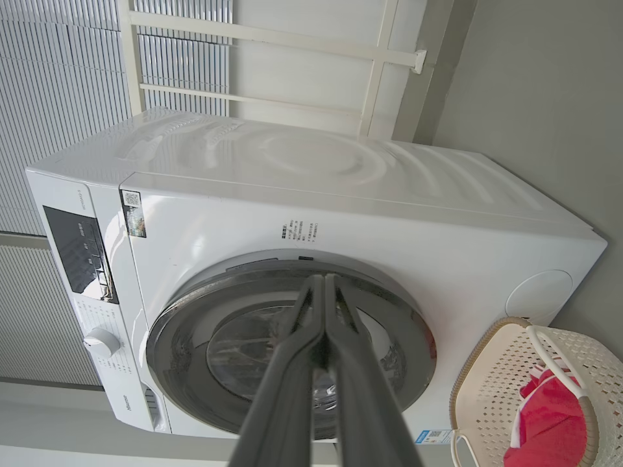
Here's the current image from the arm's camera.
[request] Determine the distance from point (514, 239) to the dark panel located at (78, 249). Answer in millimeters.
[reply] 652mm
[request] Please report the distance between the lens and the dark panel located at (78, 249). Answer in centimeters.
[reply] 47.0cm
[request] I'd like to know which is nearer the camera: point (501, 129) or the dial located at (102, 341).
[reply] The dial located at (102, 341)
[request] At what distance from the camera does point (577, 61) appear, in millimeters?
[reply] 622mm
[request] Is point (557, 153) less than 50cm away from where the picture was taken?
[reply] No
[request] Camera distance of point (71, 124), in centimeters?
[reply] 143.6cm
